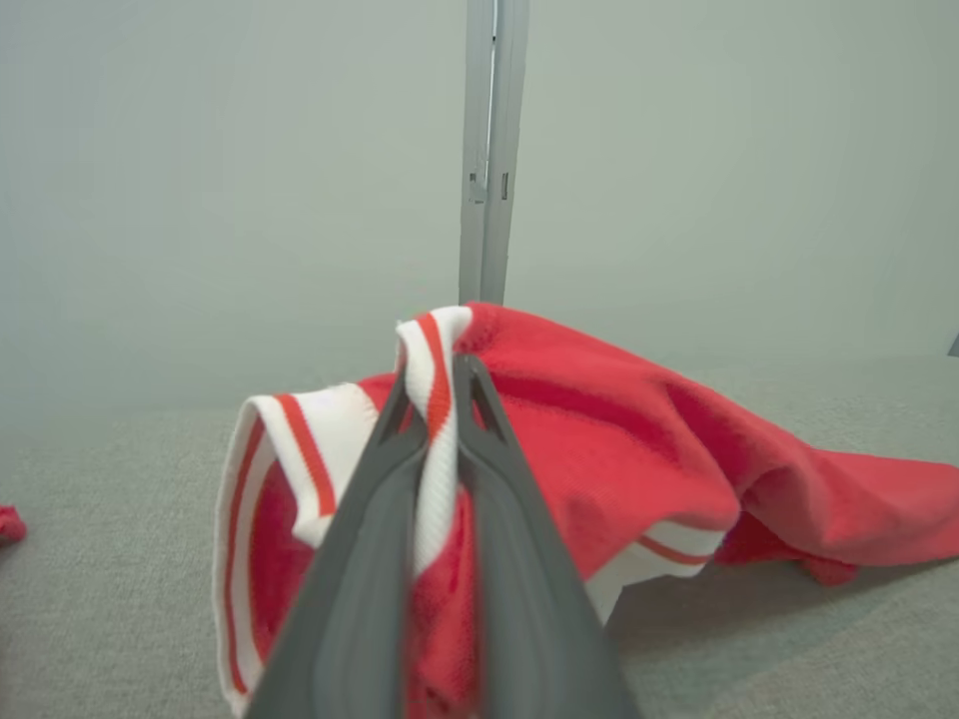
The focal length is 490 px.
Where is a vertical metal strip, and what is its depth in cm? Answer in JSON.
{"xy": [498, 153], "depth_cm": 62.1}
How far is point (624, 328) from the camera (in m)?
0.762
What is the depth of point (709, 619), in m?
0.219
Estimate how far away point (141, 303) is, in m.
0.621
